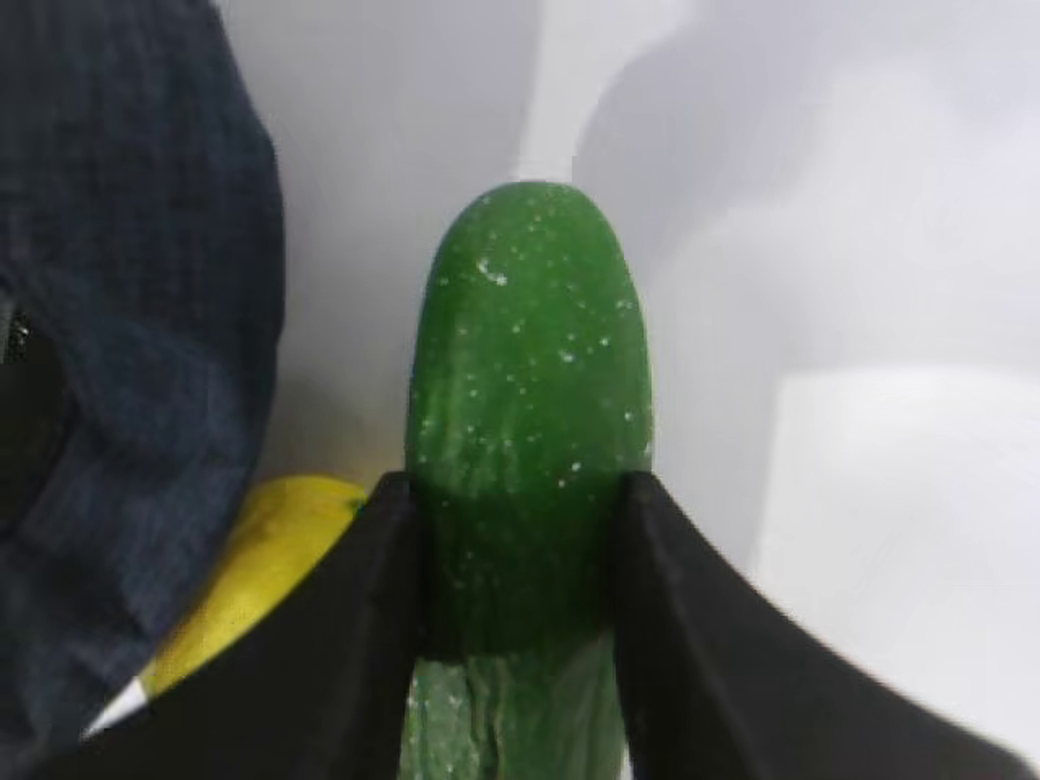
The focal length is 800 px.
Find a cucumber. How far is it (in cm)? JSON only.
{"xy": [530, 405], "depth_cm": 10.5}
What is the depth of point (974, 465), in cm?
15.3
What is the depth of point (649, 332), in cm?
17.3
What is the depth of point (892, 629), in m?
0.161
